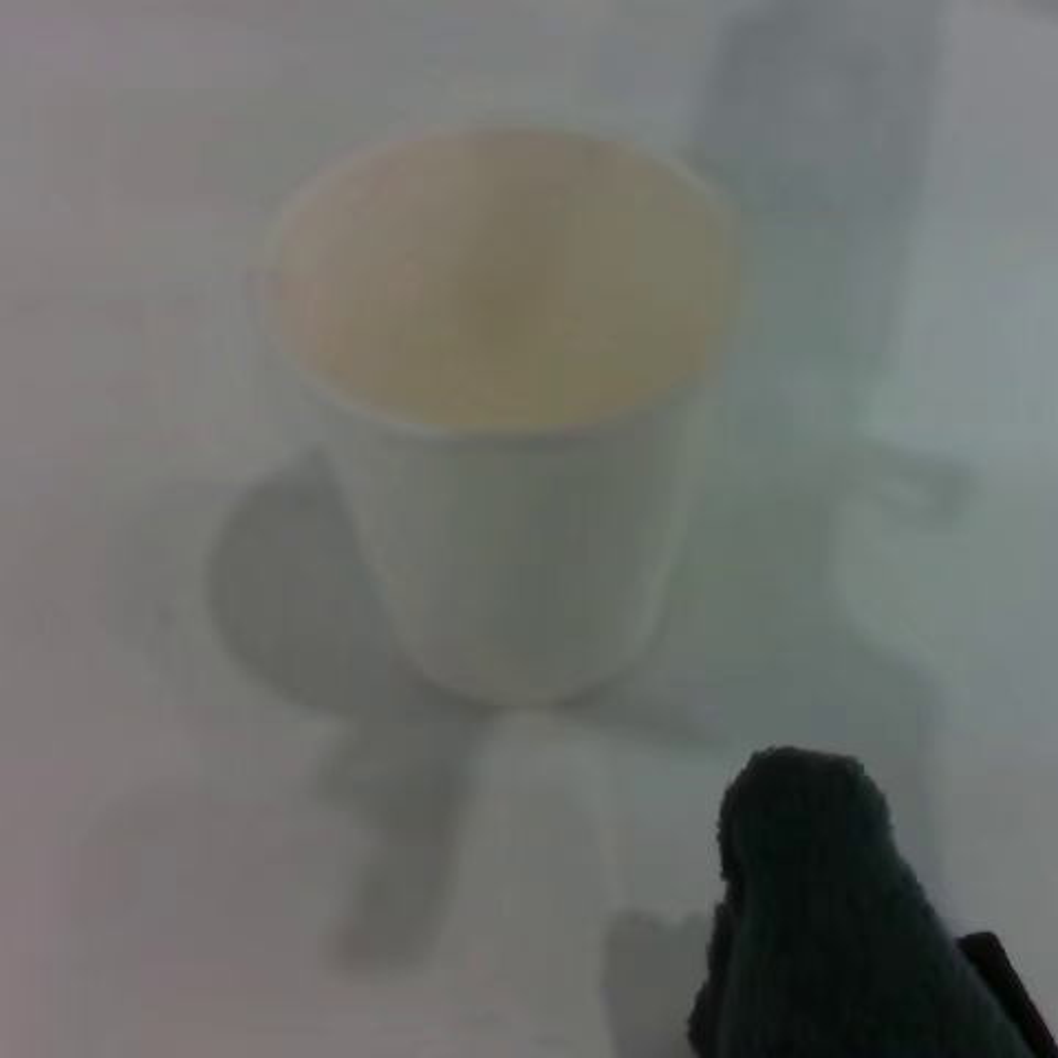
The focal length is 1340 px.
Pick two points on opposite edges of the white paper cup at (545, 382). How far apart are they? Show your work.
Physical size ≈ 9.3 cm
Edges: (451, 131), (643, 641)
Apparent size = √((643 − 451)² + (641 − 131)²) = 545 px
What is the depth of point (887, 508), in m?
0.276
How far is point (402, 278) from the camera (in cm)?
21.3
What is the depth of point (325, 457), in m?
0.273
